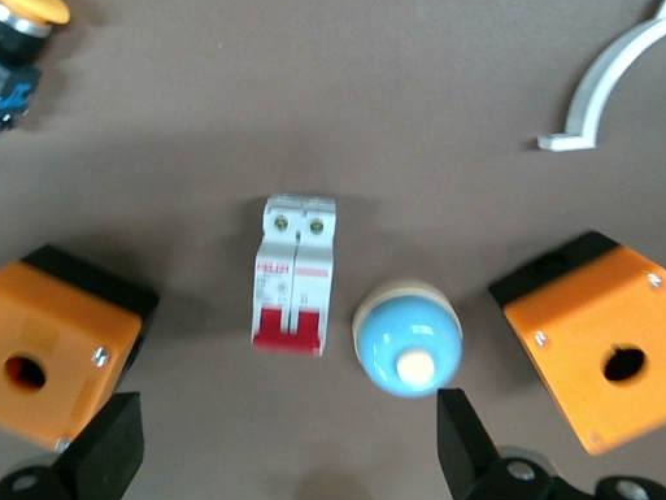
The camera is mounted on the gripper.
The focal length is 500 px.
If this photo were turned upside down, would the circuit breaker show up to the right or left of the blue dome button at (409,338)? Answer: right
Were the circuit breaker swapped with the blue dome button at (409,338), would the circuit breaker move toward the right side of the frame? Answer: yes
